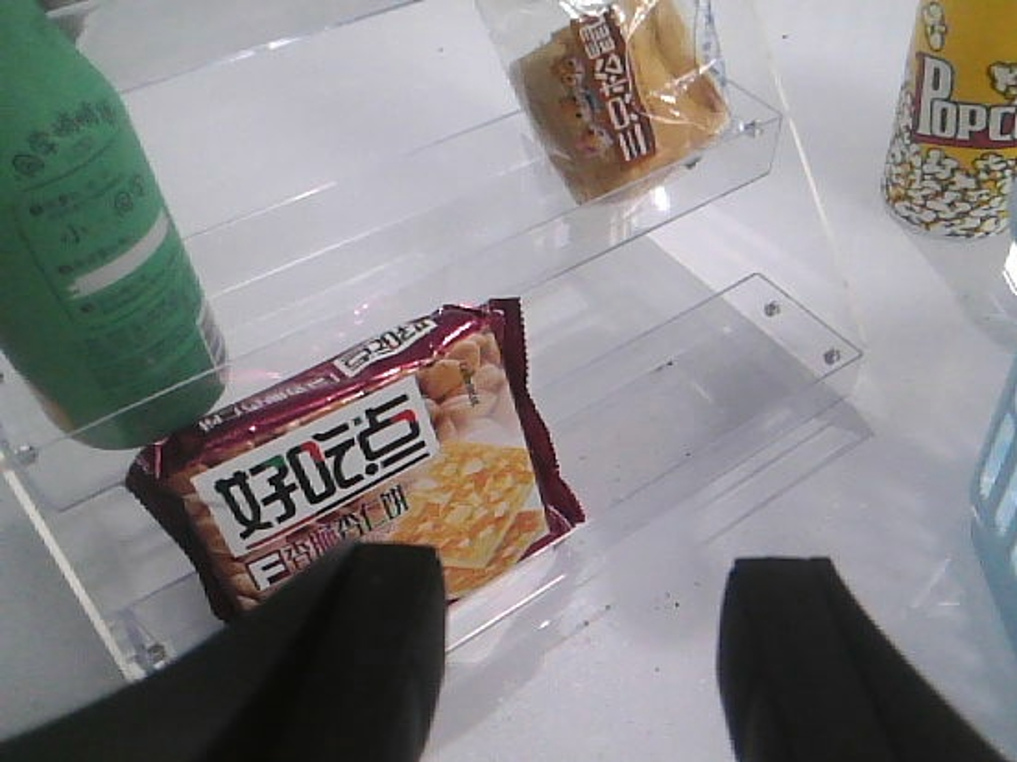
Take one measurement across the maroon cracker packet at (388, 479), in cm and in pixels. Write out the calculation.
Physical span ~ 13.4 cm
Opposite edges: (197, 570), (536, 410)
Span in pixels = sqrt((536 - 197)**2 + (570 - 410)**2) = 375 px
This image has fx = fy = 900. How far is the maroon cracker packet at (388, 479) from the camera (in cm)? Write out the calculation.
Distance from the camera = focal length * physical span / span in pixels = 900 * 13.4 / 375 = 32.2 cm
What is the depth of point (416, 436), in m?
0.33
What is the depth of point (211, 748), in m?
0.07
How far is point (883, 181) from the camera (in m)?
0.58
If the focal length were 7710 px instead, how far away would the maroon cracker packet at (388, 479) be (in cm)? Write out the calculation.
Distance from the camera = focal length * physical span / span in pixels = 7710 * 13.4 / 375 = 275.5 cm
